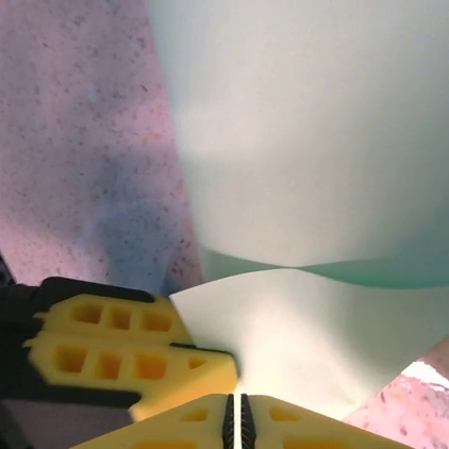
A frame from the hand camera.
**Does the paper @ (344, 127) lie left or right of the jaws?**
right

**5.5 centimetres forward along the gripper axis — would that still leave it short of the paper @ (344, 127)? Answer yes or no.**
no

